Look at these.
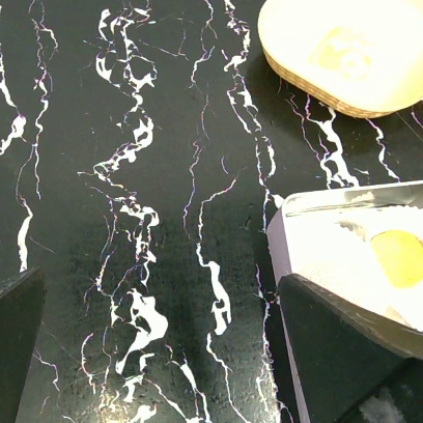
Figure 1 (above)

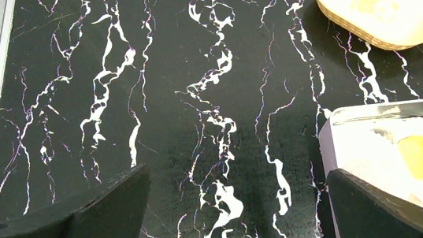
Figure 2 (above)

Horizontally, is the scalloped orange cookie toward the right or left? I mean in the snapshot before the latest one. right
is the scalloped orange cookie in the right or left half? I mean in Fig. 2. right
